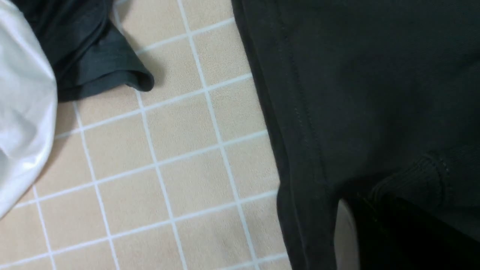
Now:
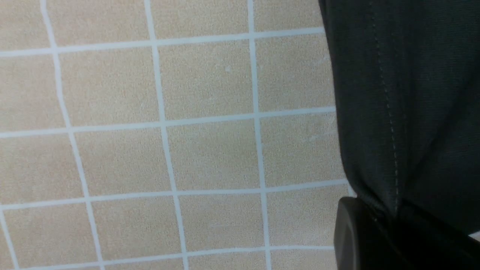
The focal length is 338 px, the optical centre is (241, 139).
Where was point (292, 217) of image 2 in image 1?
out of view
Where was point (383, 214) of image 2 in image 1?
on the gripper
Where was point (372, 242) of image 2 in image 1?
on the gripper
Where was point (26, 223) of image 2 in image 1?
out of view
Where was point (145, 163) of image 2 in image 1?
out of view
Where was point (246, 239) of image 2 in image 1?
out of view
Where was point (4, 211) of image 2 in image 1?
out of view
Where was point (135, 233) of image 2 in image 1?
out of view
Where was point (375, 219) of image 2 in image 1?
on the gripper
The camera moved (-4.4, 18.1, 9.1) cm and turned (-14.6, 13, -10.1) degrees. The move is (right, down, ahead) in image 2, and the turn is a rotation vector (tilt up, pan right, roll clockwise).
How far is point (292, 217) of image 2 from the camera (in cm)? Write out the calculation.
Same point in image 1: out of view, so can't triangulate
Depth by eye ≈ 19.5 cm
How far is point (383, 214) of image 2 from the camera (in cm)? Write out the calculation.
Same point in image 1: it moves with the camera, so can't triangulate
Depth by eye ≈ 10.2 cm
